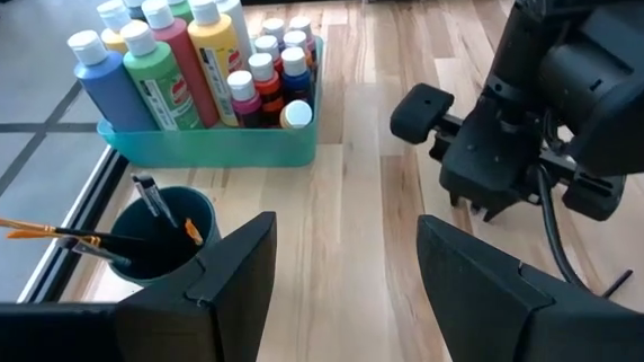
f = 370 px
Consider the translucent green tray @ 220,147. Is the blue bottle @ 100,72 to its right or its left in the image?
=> left
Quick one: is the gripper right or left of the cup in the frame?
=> right
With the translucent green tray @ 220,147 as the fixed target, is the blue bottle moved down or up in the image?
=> down
